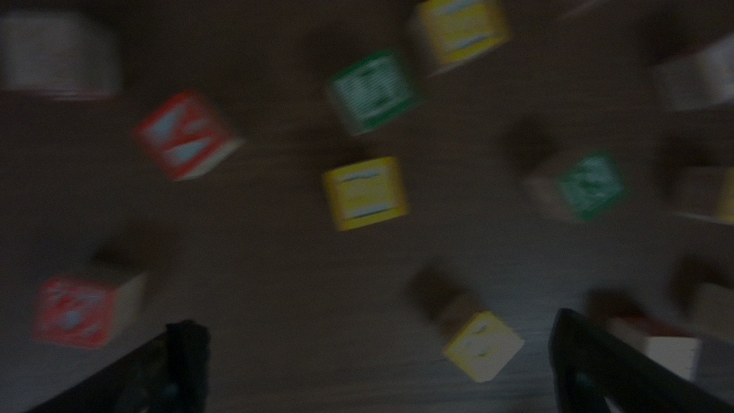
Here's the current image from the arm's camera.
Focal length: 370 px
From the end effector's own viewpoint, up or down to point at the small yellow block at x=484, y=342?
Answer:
Down.
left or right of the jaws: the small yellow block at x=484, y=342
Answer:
Right.
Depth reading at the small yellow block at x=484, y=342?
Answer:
Approximately 0.201 meters.
